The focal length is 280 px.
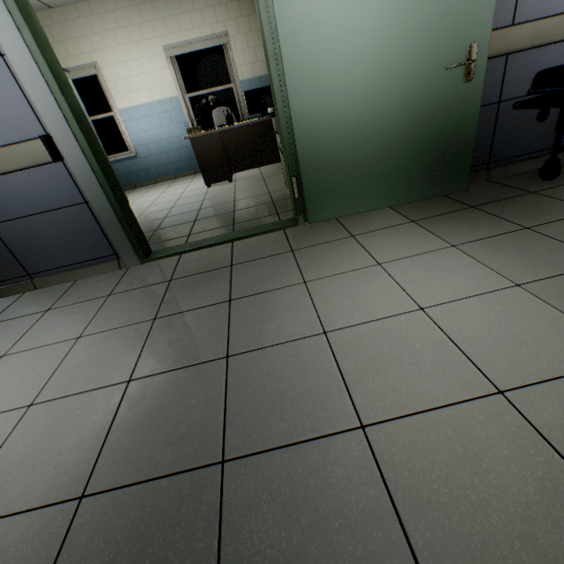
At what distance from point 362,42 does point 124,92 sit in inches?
240

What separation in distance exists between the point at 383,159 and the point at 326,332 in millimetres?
1682

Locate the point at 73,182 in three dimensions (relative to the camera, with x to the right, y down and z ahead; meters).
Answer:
(-1.67, -0.80, 2.26)

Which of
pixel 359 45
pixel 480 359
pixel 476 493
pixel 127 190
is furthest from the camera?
pixel 127 190

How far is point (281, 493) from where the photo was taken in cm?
87

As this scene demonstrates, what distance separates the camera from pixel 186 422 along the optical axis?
1.14 m

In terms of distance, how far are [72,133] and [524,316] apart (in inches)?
119

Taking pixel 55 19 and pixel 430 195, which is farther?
pixel 55 19

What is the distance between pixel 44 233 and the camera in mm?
2428

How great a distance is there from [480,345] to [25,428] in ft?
6.67

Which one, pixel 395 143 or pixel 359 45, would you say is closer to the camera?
pixel 359 45

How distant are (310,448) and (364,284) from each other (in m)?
1.00

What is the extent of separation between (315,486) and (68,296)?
2.50 m

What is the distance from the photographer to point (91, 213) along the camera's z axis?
2.40 m

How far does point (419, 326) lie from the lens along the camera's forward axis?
1.32 metres

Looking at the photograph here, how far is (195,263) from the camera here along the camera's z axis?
2.45 m

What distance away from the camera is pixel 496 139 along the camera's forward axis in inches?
99.8

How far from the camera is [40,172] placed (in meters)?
2.20

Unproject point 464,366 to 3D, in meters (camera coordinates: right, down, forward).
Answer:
(0.71, 0.33, 1.10)

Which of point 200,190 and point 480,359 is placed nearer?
point 480,359

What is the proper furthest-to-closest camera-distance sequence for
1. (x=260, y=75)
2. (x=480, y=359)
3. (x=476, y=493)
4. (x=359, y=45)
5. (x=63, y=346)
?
(x=260, y=75) > (x=359, y=45) > (x=63, y=346) > (x=480, y=359) > (x=476, y=493)

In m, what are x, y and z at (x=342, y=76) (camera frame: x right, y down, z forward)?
(0.43, -1.48, 2.02)

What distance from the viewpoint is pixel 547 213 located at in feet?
6.41
